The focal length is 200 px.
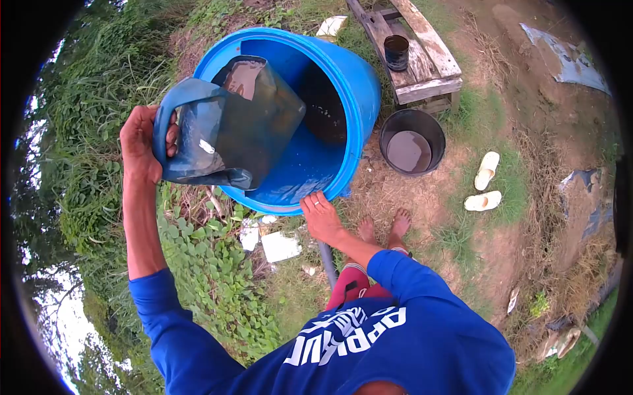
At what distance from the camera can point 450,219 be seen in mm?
1076

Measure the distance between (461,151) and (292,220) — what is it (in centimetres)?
121.9

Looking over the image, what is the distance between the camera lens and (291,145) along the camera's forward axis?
101.8 centimetres

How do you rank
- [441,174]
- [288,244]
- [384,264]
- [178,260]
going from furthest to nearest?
[178,260] > [288,244] > [441,174] > [384,264]

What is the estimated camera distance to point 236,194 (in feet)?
2.211

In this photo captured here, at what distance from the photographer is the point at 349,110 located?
15.56 inches

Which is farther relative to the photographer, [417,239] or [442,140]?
[417,239]

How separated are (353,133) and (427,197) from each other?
2.996 feet

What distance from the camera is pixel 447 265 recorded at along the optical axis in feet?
3.656

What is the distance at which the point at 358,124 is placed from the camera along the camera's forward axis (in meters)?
0.398

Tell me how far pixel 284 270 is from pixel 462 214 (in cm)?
126.3

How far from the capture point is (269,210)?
648mm

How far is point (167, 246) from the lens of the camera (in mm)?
1623

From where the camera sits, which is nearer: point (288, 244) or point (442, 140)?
point (442, 140)

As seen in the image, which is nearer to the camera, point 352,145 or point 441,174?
point 352,145

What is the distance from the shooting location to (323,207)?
0.538 metres

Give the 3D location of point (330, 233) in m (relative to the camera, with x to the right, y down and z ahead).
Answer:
(0.024, 0.070, 0.527)

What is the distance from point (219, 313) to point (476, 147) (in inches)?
100.27

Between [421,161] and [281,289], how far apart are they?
4.420ft

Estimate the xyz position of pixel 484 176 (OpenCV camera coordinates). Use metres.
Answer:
(0.993, -0.183, 0.918)

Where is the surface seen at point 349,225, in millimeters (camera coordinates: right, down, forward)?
(190, 124, 1318)

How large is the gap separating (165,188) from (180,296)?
1.573m

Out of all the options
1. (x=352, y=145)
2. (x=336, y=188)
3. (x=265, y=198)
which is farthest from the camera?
(x=265, y=198)
